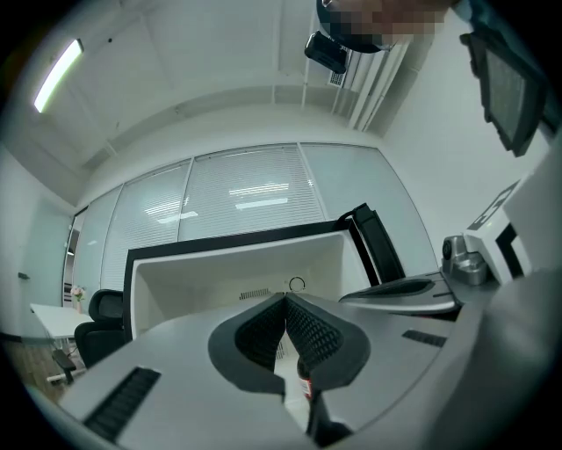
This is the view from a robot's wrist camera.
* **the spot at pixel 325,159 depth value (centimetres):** 114.5
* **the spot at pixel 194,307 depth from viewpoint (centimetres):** 25.9
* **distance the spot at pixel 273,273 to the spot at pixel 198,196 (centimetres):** 92.8
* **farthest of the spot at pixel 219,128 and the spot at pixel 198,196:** spot at pixel 219,128
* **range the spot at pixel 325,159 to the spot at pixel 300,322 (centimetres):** 133.6
